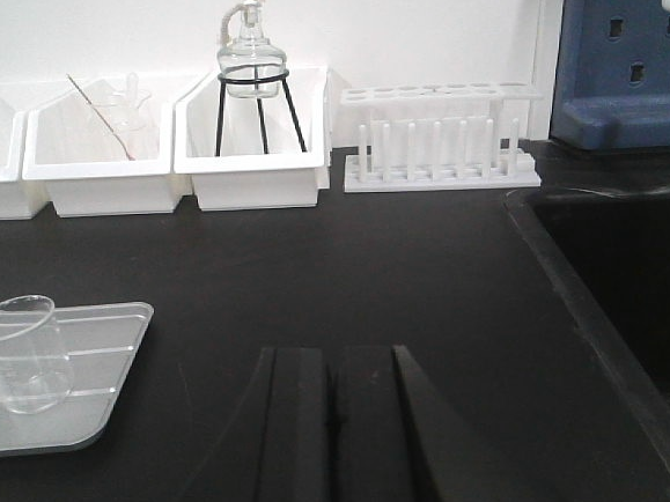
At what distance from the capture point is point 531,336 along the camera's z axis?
416 mm

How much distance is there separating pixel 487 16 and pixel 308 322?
51.5 centimetres

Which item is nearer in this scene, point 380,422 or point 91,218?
point 380,422

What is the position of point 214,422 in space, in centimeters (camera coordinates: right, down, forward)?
(-7.4, 10.6, 35.7)

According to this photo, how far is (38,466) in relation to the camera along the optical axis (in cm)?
33.2

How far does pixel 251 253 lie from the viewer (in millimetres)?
550

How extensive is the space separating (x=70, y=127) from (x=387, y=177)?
377 millimetres

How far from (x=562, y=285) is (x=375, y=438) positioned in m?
0.42

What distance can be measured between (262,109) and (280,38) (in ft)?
0.40

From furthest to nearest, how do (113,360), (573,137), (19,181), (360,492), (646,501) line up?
(573,137)
(19,181)
(113,360)
(646,501)
(360,492)

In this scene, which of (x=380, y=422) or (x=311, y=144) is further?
(x=311, y=144)

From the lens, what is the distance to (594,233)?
2.078 ft

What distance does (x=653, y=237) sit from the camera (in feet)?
2.07

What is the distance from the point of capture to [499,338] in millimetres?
417

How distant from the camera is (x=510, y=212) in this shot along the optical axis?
599mm

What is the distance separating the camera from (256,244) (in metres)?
0.57

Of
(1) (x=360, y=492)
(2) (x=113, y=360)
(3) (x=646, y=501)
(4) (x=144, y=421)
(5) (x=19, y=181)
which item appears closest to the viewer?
(1) (x=360, y=492)

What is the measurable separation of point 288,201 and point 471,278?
237 millimetres

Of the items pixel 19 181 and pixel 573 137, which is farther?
pixel 573 137

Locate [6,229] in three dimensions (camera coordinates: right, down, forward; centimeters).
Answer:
(-35.5, -2.3, 62.3)

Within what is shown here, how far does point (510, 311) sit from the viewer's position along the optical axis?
445 millimetres

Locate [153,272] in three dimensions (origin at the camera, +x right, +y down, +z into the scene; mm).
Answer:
(-166, 20, 528)

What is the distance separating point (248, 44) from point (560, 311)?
0.43 meters
